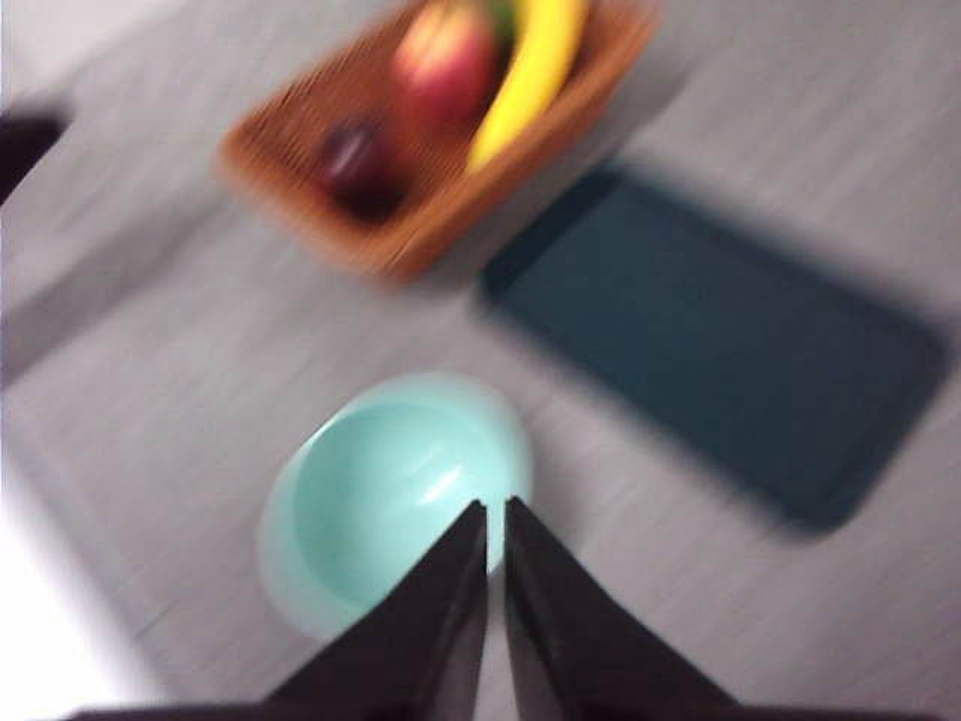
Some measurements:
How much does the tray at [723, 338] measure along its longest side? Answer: 272 mm
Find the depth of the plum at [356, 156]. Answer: 462 mm
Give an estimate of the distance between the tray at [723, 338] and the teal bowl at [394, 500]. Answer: 221 mm
